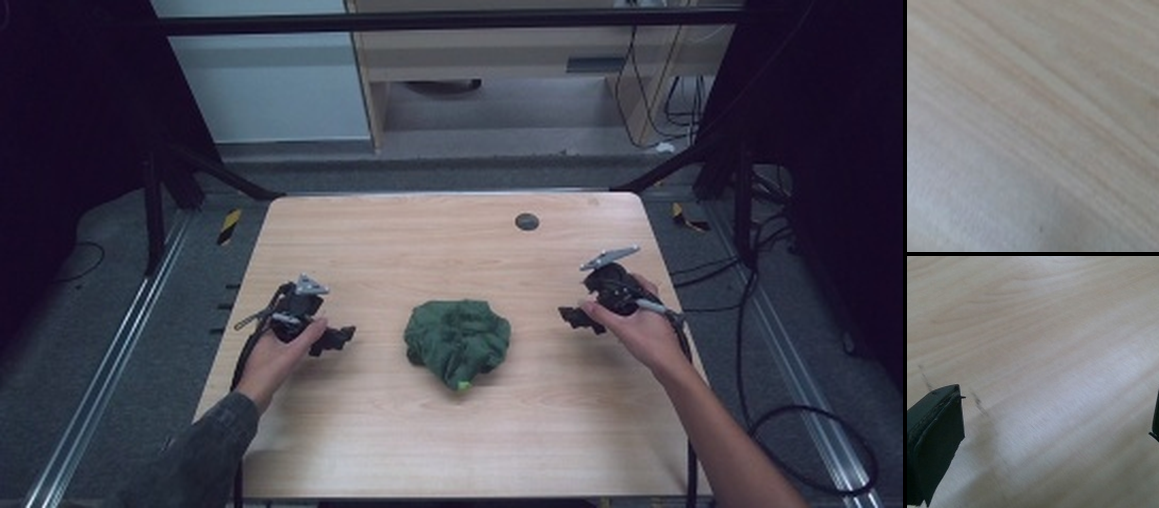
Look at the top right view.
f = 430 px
Kindly provide the distance between point (1068, 155) and point (953, 237). Answer in cm. Answer in JSON.
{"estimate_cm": 4.8}
how much farther is point (1153, 28) compared to point (997, 118)
Answer in cm. Answer in JSON.
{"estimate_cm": 2.8}
Need depth of point (953, 237) from the camera. Answer in cm. Answer in JSON.
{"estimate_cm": 13.3}
Guess how far point (1153, 219) is from the lens. Answer in cm. Answer in JSON.
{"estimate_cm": 15.1}
At what distance from the camera does point (1153, 6) appear? Answer in cm. Answer in JSON.
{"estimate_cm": 18.3}
At what distance from the camera does point (1068, 155) appear? Answer in cm. Answer in JSON.
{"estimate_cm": 15.2}
Depth of point (1132, 147) from the viewer? Answer in cm. Answer in JSON.
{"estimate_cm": 15.8}
